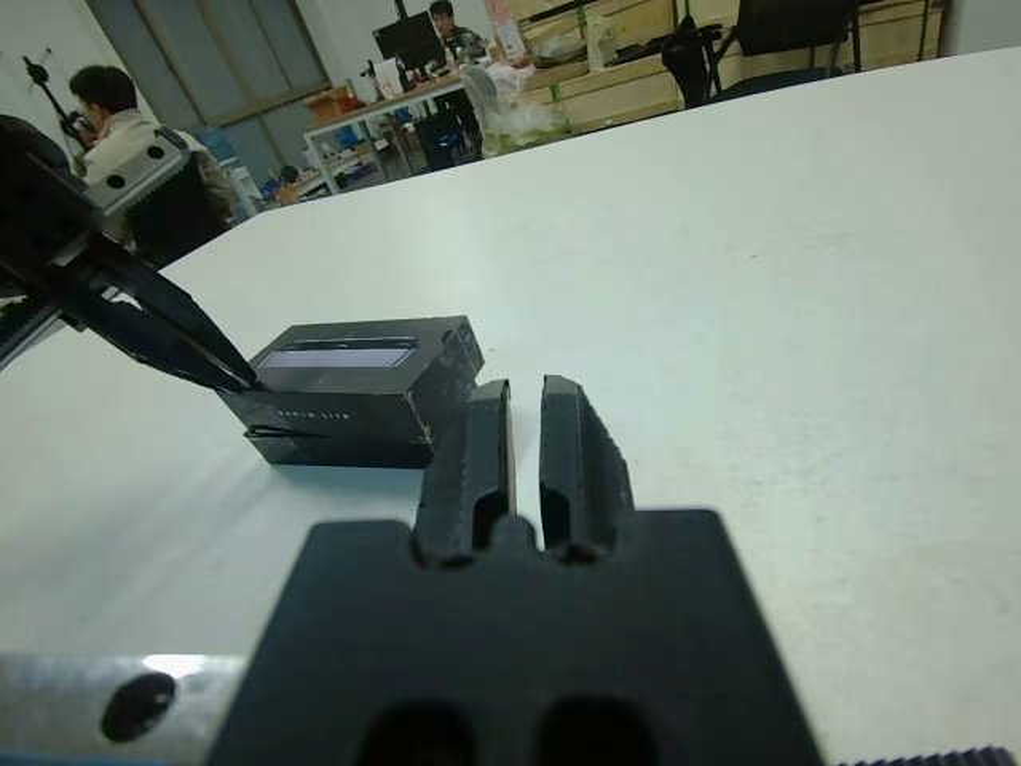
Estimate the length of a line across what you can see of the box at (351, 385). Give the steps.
Actual span ≈ 6.5 cm
Endpoints: (348, 324), (356, 464)
Span in the image = sqrt((356 - 348)^2 + (464 - 324)^2) = 140 px
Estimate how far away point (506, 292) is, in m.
0.317
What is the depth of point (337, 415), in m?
0.198
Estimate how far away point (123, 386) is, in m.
0.382
